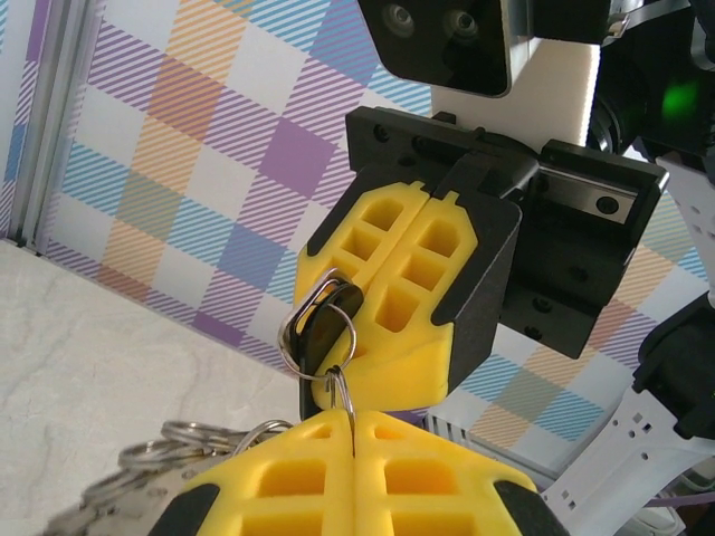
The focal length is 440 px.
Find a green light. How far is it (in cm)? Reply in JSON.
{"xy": [682, 95], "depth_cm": 18.6}
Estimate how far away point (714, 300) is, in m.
0.333
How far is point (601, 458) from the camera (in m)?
0.387
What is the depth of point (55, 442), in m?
0.436
